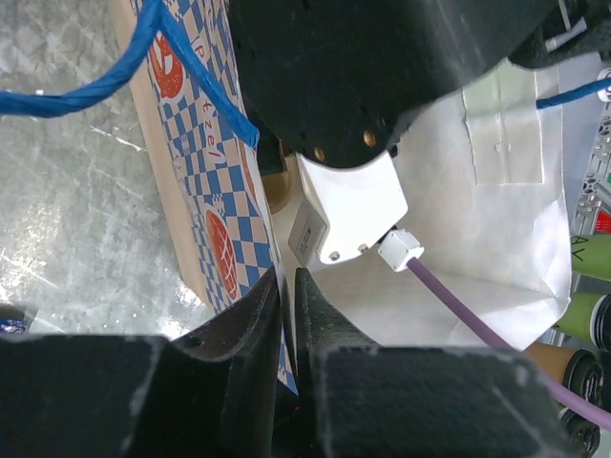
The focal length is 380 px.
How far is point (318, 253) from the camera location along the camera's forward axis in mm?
201

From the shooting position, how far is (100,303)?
1.121 ft

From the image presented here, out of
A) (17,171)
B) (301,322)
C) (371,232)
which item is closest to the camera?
(301,322)

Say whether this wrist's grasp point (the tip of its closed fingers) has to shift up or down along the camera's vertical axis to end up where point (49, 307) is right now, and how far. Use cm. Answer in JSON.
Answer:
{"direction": "down", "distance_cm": 4.9}

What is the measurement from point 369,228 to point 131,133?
25.7 cm

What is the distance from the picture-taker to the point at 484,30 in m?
0.071

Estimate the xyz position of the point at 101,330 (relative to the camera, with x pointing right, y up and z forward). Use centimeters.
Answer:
(-18.8, -9.2, 34.4)

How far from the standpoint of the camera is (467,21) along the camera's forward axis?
69 mm

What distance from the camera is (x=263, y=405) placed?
6.3 centimetres

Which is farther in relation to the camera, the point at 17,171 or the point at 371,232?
the point at 17,171

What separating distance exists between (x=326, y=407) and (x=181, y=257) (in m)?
0.339

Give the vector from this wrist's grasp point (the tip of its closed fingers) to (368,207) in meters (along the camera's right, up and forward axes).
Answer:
(0.040, 0.030, 0.049)

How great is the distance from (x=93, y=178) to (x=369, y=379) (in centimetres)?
36.1

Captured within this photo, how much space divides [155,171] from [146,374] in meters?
0.348

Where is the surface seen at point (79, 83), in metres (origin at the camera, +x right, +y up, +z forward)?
(-0.195, 0.129, 0.321)

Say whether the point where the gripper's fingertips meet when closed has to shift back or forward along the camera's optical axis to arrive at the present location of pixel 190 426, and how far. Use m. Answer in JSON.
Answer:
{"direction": "back", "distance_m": 0.113}

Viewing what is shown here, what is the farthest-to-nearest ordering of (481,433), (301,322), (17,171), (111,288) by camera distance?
(111,288) > (17,171) > (301,322) > (481,433)

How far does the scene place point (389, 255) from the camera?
21.8 centimetres

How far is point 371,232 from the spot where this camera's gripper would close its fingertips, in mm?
71

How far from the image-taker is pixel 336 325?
87 mm

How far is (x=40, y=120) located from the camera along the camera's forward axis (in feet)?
1.018

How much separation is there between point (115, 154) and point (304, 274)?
282 millimetres

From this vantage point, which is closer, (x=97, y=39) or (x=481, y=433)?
(x=481, y=433)

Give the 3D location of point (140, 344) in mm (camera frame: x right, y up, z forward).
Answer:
(-15, -10, 34)

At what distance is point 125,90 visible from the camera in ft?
1.104

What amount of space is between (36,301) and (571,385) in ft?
2.204
